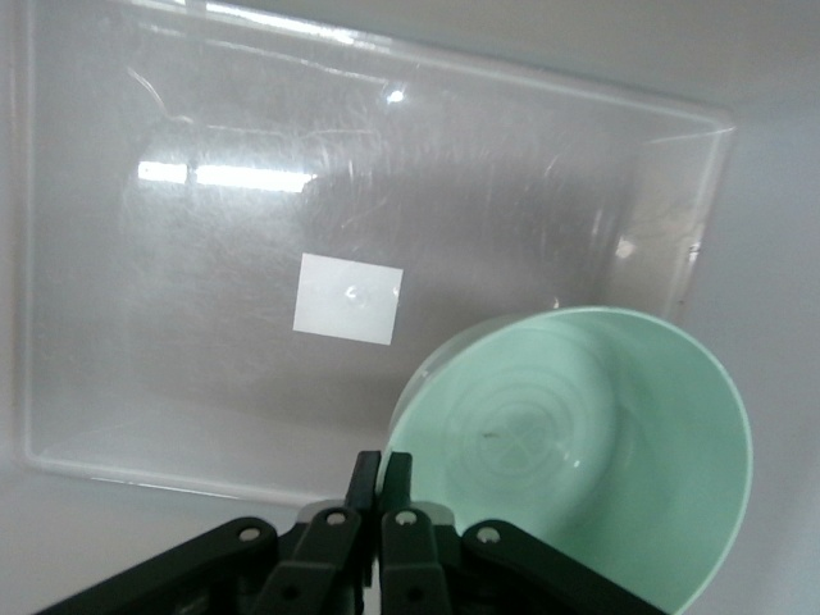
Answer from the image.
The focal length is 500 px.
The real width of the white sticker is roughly 4.5 centimetres.
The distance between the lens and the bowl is 21.4 centimetres.
